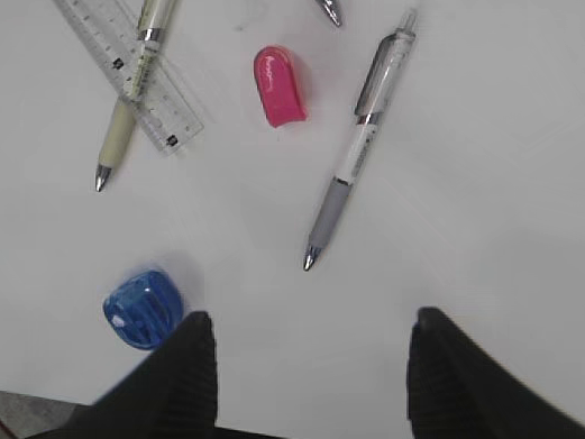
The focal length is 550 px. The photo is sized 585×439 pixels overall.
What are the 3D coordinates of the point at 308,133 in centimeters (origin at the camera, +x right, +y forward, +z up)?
(0.9, 30.3, 4.8)

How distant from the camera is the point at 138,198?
0.323 m

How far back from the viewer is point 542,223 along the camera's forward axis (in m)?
0.296

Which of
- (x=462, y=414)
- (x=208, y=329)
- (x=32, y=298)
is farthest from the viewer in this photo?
(x=32, y=298)

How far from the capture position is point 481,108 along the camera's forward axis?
28.9 centimetres

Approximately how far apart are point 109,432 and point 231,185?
0.801 feet

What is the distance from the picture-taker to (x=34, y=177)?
12.97 inches

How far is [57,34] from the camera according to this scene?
0.312 metres

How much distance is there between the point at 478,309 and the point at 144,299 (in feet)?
0.621

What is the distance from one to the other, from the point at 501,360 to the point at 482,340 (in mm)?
16

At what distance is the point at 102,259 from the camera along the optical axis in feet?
1.093

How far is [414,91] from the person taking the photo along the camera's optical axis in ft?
0.957

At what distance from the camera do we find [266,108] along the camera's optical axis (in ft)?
0.895

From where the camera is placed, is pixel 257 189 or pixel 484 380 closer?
pixel 484 380

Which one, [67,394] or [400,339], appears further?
[67,394]

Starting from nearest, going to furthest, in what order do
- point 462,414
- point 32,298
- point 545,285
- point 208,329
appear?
point 462,414 < point 208,329 < point 545,285 < point 32,298

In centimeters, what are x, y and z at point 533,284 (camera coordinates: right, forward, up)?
(13.4, 30.3, -3.6)

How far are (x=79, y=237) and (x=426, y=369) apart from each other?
27.5 cm

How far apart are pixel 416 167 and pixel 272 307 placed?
0.379 feet

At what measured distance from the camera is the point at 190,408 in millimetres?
98

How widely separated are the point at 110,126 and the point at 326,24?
131 millimetres

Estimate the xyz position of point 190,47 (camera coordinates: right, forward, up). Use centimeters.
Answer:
(-5.6, 30.4, 9.4)
